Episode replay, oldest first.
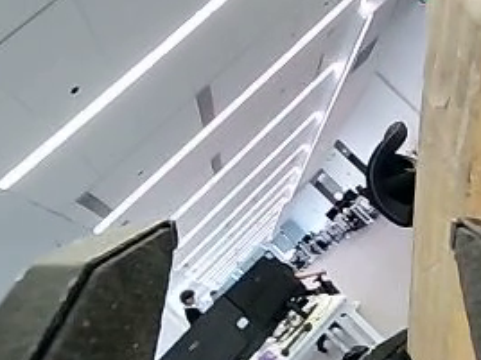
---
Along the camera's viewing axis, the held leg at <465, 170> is 11.8cm out.
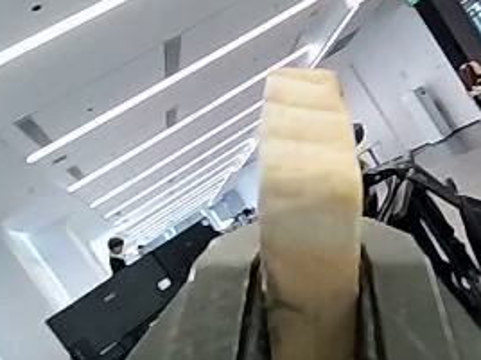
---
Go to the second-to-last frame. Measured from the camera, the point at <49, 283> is 7.5cm away.
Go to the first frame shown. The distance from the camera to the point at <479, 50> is 10.9cm.
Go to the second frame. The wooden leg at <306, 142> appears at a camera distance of 7.4cm.
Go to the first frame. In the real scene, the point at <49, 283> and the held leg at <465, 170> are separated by 8.8cm, point to point.
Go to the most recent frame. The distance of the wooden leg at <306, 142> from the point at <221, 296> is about 2.3cm.
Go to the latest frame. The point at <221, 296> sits 7.2cm from the camera.
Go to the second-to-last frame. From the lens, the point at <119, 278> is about 7.9cm away.
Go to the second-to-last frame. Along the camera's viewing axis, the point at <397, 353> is 17.2cm out.
